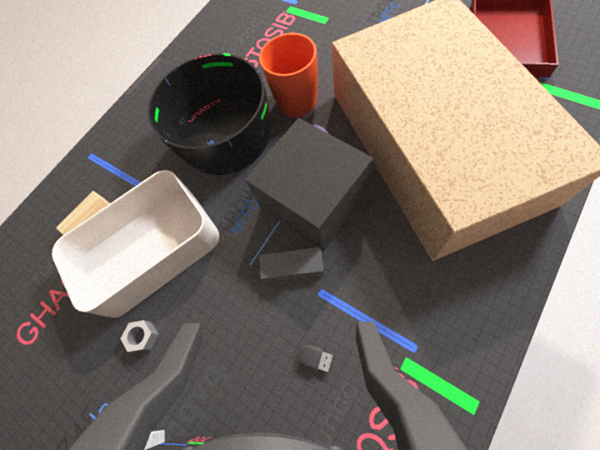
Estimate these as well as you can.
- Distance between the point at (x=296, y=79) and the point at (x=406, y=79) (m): 0.107
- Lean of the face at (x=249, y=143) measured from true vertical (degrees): 6
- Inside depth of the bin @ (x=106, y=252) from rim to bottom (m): 0.040
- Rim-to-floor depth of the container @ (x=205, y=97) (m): 0.057
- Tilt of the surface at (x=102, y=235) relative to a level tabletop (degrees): 89
